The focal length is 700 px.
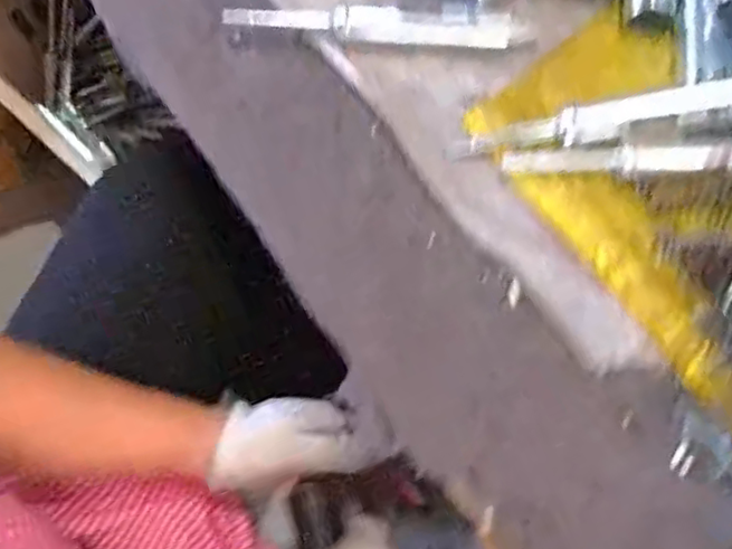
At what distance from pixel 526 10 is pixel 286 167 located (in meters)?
0.147

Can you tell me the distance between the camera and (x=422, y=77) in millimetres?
362

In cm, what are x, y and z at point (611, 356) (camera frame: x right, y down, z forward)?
(11.3, 3.8, 31.6)

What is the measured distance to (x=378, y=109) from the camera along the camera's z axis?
1.185ft

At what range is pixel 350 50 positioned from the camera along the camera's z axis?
365mm

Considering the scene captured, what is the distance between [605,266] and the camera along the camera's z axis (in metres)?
0.325

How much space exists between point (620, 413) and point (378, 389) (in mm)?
112

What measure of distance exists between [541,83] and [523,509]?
0.689 ft

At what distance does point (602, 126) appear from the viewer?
0.331 metres

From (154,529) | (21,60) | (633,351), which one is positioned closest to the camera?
(633,351)

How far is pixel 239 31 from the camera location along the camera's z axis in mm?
371

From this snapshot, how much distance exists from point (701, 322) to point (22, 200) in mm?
954

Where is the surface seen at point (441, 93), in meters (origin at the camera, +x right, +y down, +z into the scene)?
(0.039, -0.090, 0.359)

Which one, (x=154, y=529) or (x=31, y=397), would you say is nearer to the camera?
(x=31, y=397)

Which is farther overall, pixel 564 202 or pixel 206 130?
pixel 206 130

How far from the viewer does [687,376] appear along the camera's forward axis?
1.019 feet

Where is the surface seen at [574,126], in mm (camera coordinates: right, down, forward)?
(99, -69, 333)

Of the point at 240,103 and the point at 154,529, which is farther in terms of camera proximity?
the point at 154,529

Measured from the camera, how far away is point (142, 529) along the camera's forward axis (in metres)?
0.462

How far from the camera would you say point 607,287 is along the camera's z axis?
32.3cm

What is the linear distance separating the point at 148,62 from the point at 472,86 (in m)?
0.180

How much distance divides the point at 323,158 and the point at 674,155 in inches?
6.69

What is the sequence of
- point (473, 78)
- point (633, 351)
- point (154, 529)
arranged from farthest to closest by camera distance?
point (154, 529), point (473, 78), point (633, 351)
